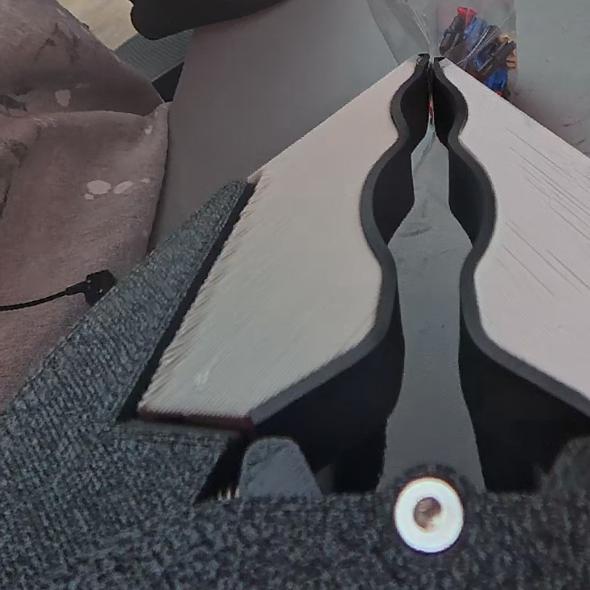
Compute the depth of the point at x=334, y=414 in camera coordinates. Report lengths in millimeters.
76
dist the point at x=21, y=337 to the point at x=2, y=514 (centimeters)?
20.4
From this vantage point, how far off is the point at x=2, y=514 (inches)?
2.8
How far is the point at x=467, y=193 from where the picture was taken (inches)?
3.9
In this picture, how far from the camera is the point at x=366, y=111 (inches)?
4.2
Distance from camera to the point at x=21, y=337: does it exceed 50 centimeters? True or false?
false
